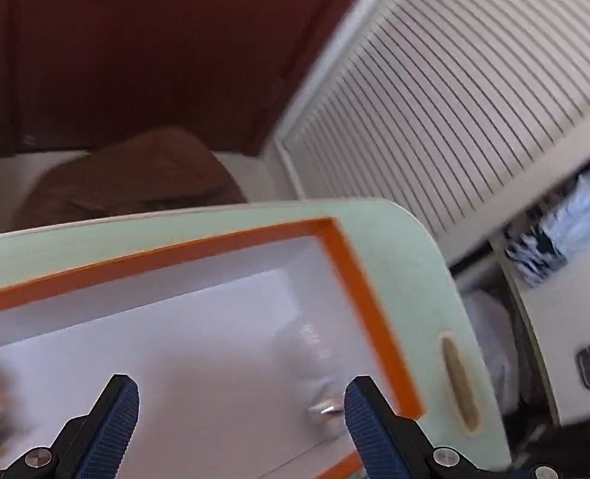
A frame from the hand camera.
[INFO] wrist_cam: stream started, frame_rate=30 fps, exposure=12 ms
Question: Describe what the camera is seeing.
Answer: The camera looks down at a pale green surface with rounded corners, holding a white area bordered by an orange rim. Two dark gripper fingers reach in from the bottom edge. Behind the surface are something brown and rounded, a dark reddish-brown panel and a pale slatted panel.

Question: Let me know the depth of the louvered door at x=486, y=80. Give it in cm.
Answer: ~56.8 cm

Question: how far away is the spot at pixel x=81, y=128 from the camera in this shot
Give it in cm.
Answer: ~81.7 cm

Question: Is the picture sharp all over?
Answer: No, much of it is blurry, including the middle of the scene.

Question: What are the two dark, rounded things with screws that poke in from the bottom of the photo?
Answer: The gripper's fingers

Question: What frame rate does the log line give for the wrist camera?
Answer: The log line gives a frame rate of 30 fps.

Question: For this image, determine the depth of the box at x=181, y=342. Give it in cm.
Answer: ~20.2 cm

